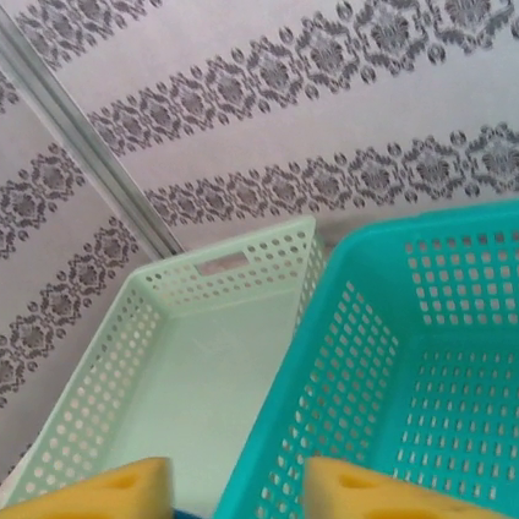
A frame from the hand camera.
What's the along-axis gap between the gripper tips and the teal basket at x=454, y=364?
245 mm
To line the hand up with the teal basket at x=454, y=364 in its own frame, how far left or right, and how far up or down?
right 171 mm, then down 136 mm
